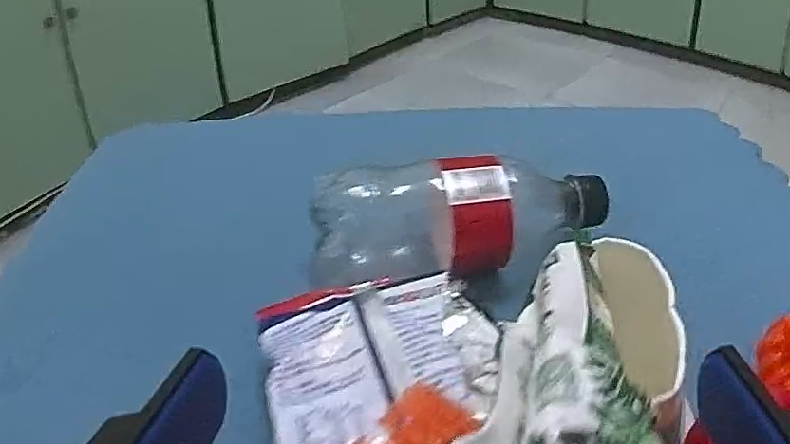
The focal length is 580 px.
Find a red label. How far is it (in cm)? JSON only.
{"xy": [478, 188], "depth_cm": 28.1}
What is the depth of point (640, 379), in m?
0.165
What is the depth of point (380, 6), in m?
1.971
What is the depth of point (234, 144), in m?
0.440
